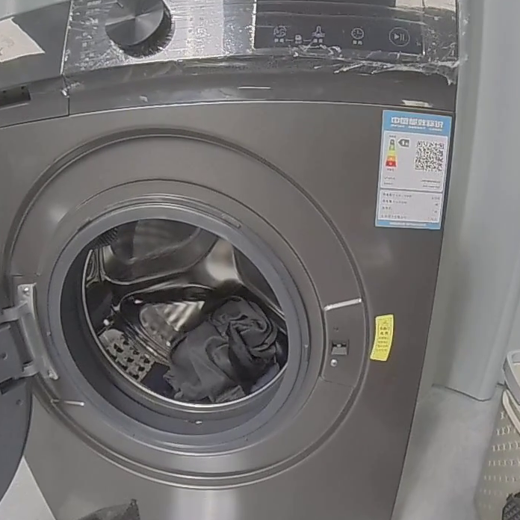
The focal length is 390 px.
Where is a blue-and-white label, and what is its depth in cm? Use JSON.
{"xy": [412, 140], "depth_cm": 33.9}
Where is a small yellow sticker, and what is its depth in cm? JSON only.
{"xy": [386, 319], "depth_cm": 41.0}
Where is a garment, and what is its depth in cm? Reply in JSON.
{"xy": [222, 355], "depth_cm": 58.3}
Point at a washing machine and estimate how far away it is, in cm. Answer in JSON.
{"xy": [172, 295], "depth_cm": 72.8}
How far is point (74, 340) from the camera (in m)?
0.458
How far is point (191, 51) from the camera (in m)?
0.300
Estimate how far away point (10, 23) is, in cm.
28.5
